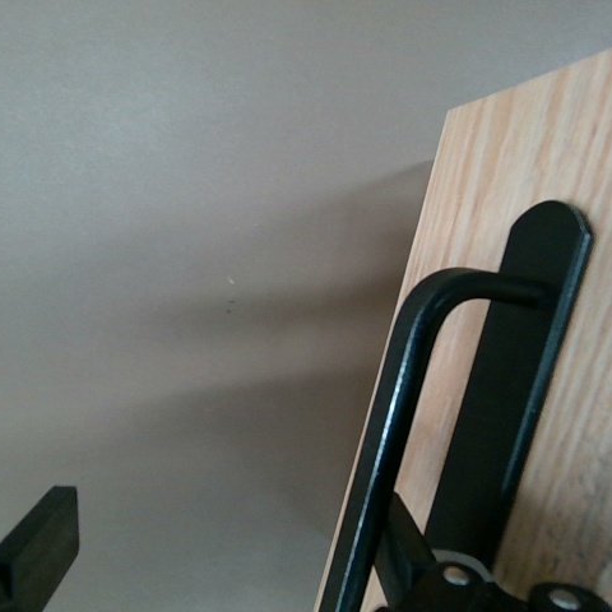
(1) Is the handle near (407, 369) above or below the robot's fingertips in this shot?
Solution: In the shot, the handle near (407, 369) is above the robot's fingertips.
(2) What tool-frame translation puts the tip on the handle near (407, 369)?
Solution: The move is 50 millimeters right, 44 millimeters up and 32 millimeters back.
